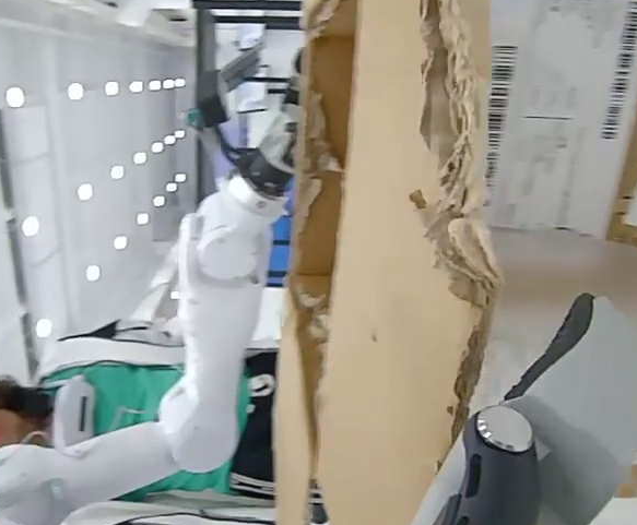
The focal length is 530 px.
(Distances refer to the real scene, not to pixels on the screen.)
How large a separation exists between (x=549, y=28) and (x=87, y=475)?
2.485 feet

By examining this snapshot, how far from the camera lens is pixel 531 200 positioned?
0.721 ft

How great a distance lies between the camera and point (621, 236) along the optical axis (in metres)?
0.22

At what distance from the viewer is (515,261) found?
230mm

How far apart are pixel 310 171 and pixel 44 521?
597mm

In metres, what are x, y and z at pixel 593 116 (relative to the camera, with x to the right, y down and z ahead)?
(0.101, -0.054, 0.204)

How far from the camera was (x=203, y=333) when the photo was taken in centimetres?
66.1

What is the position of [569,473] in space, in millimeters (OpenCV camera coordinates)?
(39, 34, 85)

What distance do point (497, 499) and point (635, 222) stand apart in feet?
0.59

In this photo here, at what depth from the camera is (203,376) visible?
683mm

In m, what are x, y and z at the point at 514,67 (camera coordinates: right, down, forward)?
(0.071, -0.073, 0.202)

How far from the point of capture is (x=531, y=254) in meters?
0.23

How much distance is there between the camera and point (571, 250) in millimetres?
226

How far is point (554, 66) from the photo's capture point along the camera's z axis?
0.20 m

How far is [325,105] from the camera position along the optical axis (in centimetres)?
46.9
